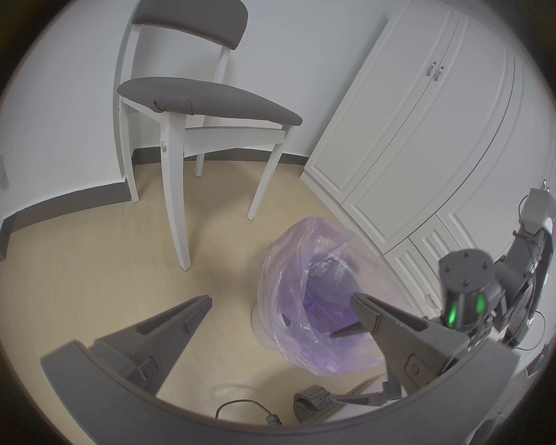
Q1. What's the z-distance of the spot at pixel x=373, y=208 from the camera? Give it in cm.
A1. Close to 74.9 cm.

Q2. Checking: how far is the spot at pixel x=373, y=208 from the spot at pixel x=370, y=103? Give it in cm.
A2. roughly 59.6 cm

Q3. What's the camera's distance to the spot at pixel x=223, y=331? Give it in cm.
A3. It's about 33.3 cm away.

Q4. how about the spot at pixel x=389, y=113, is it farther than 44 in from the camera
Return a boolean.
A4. false

